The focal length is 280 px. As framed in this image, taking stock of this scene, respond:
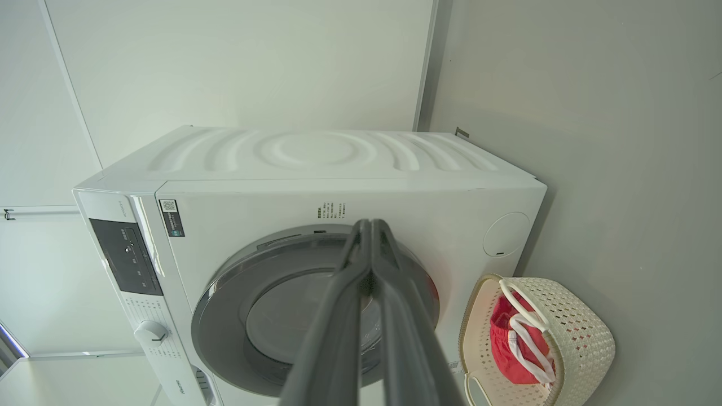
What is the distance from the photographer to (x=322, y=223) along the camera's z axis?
0.40 meters
